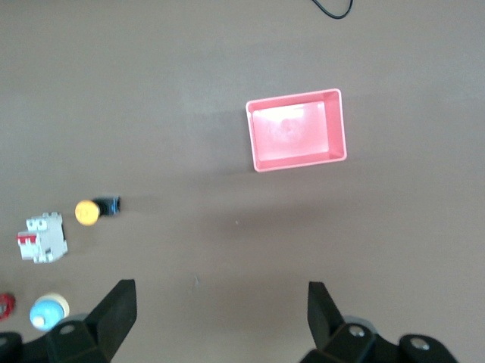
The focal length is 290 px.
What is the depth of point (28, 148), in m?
0.528
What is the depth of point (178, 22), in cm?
48.9
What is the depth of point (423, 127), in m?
0.508
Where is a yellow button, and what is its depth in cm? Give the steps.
Position in the image: (86, 211)
Edge pixels: (87, 200), (87, 225)
Span in the image = 225 - 200 = 25 px
Physical span ≈ 4.0 cm
Distance = focal length · physical span / span in the image = 290 · 4.0 / 25 = 46.4 cm
